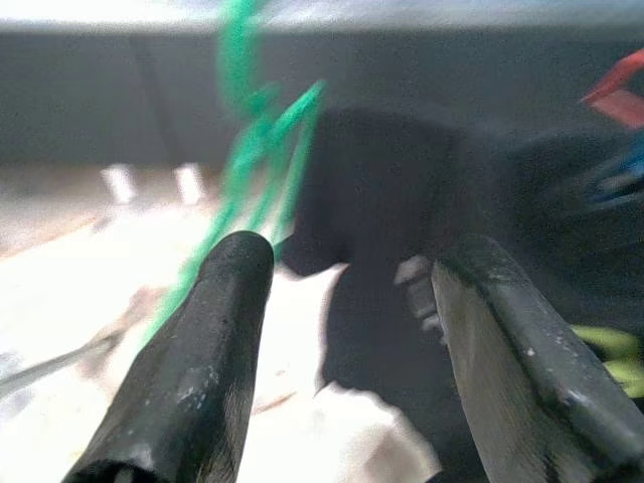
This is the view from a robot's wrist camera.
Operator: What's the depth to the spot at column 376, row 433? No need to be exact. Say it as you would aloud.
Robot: seventy-nine centimetres
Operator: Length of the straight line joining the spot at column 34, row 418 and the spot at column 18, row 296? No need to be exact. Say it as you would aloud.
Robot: thirty-one centimetres
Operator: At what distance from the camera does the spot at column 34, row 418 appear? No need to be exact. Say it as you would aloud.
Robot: eighty centimetres
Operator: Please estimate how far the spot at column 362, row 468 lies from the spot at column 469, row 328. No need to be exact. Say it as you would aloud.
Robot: seventy-nine centimetres
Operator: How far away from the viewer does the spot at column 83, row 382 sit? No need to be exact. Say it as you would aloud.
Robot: eighty-four centimetres
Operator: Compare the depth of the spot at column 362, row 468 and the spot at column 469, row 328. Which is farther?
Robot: the spot at column 362, row 468
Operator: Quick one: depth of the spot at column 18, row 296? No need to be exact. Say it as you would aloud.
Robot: ninety-six centimetres
